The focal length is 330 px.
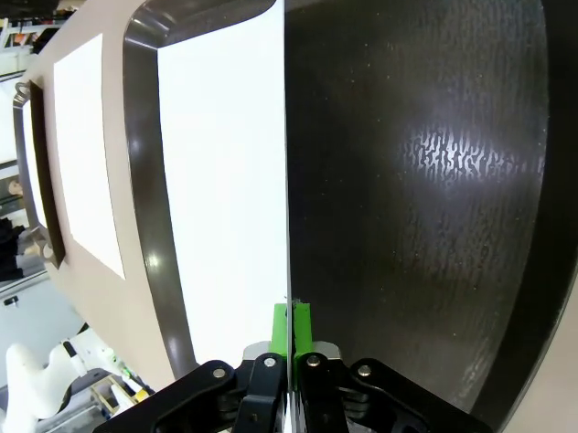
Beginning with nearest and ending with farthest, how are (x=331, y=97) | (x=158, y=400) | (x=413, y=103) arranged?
1. (x=158, y=400)
2. (x=413, y=103)
3. (x=331, y=97)

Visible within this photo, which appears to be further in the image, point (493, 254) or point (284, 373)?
point (493, 254)

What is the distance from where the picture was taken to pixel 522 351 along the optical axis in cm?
12.7

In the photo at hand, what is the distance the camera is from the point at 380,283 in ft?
0.554

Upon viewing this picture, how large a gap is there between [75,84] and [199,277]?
0.323 metres

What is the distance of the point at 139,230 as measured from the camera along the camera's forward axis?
0.844 ft

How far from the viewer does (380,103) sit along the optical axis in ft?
0.470

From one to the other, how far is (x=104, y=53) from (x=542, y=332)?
1.418 feet

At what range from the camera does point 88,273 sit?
49.8cm

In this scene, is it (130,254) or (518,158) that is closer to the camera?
(518,158)

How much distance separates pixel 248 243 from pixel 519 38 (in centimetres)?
19.5

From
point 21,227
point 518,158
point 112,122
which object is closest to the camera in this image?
point 518,158

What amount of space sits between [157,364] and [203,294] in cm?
23.7

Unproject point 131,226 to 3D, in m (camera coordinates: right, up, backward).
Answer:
(-0.172, -0.010, -0.333)

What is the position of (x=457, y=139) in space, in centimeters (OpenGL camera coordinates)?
(7.2, 3.4, -12.7)

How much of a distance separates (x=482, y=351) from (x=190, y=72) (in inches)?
9.79

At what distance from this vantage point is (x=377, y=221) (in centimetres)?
16.1

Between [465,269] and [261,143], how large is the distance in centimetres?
13.1

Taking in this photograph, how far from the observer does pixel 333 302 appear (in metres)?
0.191

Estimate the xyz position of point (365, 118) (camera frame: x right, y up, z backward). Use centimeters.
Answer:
(3.6, 4.7, -15.0)

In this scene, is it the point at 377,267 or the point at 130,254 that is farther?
the point at 130,254

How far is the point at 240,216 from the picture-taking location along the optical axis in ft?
0.712

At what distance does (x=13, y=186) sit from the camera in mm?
2963
